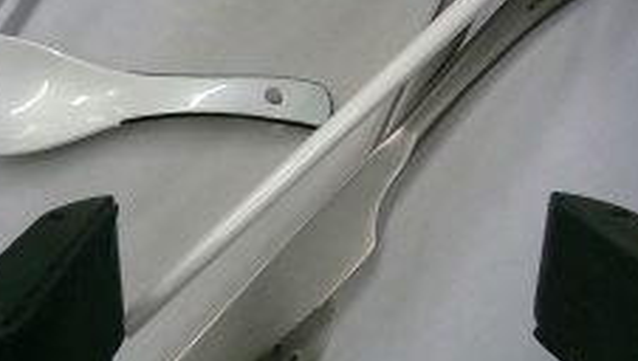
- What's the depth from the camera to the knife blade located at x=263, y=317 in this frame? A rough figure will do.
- 17 centimeters
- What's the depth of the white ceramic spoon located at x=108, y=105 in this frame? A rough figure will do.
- 20 centimeters
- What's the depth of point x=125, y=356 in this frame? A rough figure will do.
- 18 centimeters
